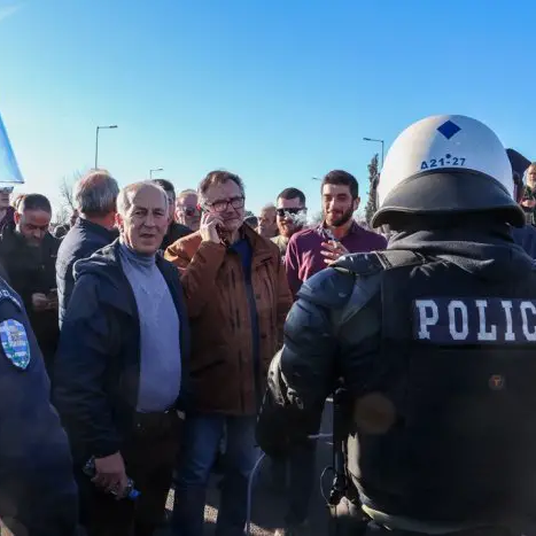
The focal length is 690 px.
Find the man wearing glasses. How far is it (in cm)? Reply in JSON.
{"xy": [289, 217], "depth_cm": 343.3}
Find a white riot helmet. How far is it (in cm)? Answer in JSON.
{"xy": [447, 171], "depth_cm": 130.6}
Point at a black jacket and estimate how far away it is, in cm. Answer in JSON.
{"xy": [106, 354], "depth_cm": 183.1}
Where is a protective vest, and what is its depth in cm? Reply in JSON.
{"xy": [466, 390], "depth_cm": 119.9}
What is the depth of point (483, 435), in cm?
121.2
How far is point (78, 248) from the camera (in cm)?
218.3
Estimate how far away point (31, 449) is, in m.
1.12
